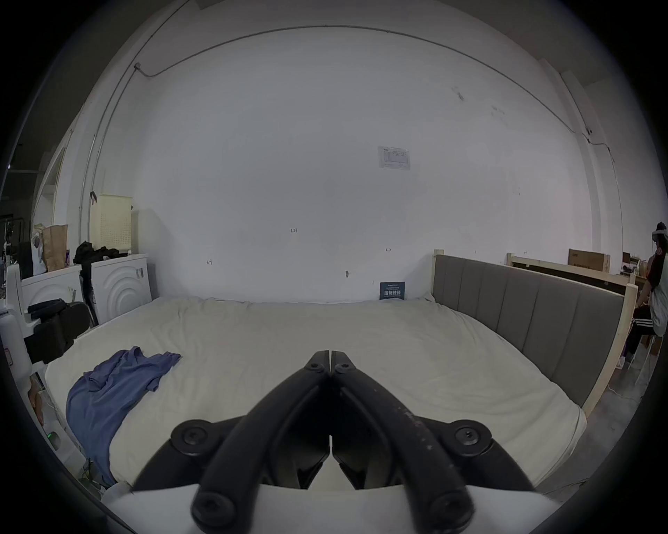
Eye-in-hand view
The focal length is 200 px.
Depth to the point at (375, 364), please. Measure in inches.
Roughly 22.4 inches.
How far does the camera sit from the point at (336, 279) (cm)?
Close to 127.2 centimeters.
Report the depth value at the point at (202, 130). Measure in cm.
Looks like 107.7 centimeters.
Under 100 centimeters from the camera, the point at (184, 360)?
Yes
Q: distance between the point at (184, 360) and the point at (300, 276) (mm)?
Roughly 860 millimeters.
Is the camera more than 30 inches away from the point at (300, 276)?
Yes
